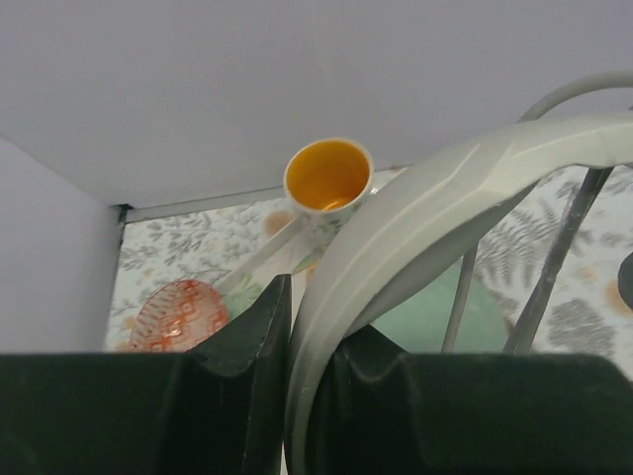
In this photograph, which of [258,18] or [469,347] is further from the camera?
[469,347]

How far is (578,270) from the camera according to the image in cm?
40.1

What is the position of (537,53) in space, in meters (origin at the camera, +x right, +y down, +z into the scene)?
(0.221, -0.180, 0.370)

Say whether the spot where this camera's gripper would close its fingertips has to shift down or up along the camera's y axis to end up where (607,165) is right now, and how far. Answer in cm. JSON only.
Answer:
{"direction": "up", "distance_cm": 3.2}

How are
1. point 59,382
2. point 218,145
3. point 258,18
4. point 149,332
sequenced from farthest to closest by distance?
point 218,145
point 149,332
point 258,18
point 59,382

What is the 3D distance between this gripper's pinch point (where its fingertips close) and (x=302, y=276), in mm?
316

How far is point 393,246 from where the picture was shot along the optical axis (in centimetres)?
7.9

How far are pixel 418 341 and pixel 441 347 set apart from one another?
23 millimetres

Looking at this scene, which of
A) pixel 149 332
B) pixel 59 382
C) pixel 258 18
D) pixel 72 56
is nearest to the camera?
pixel 59 382

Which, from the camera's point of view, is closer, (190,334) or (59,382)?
(59,382)

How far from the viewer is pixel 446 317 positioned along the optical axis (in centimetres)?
39.7

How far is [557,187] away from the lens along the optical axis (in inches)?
17.42

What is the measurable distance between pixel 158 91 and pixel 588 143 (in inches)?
16.28

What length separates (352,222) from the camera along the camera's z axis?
94mm

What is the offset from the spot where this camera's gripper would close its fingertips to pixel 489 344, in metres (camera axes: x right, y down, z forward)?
(0.176, 0.083, 0.224)

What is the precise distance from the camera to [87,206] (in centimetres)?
55.9

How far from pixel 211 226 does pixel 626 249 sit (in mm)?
487

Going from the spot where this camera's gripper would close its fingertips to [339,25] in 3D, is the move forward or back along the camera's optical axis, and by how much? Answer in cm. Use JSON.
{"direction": "forward", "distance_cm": 19.1}

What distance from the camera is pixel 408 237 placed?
0.256 feet

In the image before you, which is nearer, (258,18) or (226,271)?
(258,18)

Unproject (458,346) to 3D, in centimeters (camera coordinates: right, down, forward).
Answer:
(14.9, 10.5, 38.5)

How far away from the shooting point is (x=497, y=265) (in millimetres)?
423

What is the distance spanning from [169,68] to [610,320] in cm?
49.7

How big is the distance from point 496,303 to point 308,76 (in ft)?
0.965

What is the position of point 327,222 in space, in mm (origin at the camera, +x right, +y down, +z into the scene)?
(18, -18, 371)

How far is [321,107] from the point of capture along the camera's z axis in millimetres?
428

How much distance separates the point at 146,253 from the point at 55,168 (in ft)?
0.526
